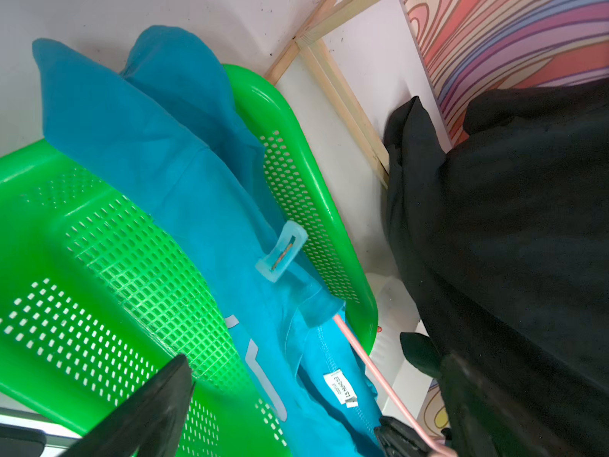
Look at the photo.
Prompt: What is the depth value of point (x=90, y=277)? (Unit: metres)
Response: 0.248 metres.

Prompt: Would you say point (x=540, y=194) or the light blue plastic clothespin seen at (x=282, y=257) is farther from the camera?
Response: Point (x=540, y=194).

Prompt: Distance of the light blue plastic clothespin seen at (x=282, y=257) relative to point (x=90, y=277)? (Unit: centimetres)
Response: 20.3 centimetres.

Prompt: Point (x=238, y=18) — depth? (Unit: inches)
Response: 11.4 inches.

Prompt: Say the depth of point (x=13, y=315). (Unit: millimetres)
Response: 177 millimetres.

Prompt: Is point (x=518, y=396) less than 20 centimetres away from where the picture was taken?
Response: No.

